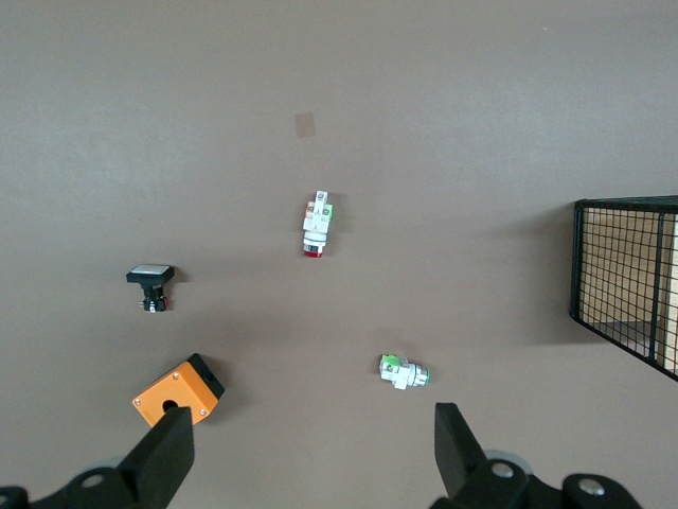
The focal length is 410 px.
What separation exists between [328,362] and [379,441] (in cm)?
14.1

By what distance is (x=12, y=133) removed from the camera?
0.54 m

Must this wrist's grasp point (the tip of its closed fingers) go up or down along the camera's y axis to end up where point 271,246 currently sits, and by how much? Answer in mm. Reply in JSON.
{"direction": "up", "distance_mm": 79}

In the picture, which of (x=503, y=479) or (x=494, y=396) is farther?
(x=494, y=396)

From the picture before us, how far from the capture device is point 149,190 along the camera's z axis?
1.776 feet

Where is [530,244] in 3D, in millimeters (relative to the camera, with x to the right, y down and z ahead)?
(245, -19, 533)

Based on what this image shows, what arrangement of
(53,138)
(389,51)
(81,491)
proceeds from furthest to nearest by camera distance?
(53,138)
(389,51)
(81,491)

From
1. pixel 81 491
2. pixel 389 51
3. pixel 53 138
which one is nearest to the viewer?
pixel 81 491

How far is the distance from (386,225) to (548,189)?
0.21 meters

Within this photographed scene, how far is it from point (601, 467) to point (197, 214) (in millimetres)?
668

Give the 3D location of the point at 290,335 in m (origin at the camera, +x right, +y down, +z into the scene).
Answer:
(-0.071, 0.106, 0.569)

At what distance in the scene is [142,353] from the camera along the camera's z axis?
583 mm

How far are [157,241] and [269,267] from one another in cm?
15.7

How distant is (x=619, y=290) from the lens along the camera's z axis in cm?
45.8

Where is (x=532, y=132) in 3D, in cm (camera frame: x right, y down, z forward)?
(23.7, -15.8, 50.9)

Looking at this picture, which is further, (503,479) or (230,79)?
(230,79)

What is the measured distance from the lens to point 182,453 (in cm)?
14.2

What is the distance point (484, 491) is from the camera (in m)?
0.10

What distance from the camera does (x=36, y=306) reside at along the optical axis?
0.58m

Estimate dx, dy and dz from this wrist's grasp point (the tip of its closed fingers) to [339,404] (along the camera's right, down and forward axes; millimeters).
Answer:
(6, 145, 419)

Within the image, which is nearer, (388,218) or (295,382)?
(388,218)

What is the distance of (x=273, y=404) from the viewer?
0.59 meters

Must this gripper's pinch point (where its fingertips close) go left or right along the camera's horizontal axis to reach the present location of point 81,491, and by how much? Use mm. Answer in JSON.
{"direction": "left", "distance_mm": 53}

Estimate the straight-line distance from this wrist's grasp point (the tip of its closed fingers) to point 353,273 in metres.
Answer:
0.39

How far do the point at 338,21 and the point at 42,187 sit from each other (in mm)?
444

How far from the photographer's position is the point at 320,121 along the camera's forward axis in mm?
517

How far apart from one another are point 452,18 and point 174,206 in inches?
16.60
